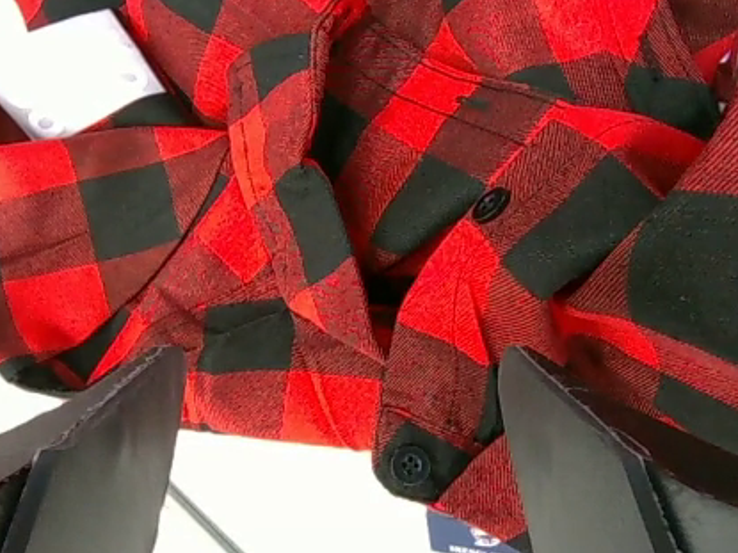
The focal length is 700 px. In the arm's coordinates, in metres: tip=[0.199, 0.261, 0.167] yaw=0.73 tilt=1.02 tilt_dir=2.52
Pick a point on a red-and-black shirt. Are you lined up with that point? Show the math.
Red-and-black shirt: at (447, 104)
Going straight down, the gripper lands at: (419, 356)
Error right in the image: about 0.006 m
Error up in the image: about 0.090 m
Image right, in the arm's axes = (cos(yaw), sin(yaw)) = (cos(0.73), sin(0.73)) = (0.745, 0.667)
Image up, in the arm's axes = (-sin(yaw), cos(yaw)) = (-0.667, 0.745)
Move = error right * image right + error up * image up = 0.006 * (0.745, 0.667) + 0.090 * (-0.667, 0.745) = (-0.056, 0.071) m
New position = tip + move = (0.199, 0.261) + (-0.056, 0.071) = (0.143, 0.332) m
Length of the move = sqrt((-0.056)^2 + 0.071^2) = 0.090 m
Lined up (within 0.02 m)? 0.090 >= 0.02, so no
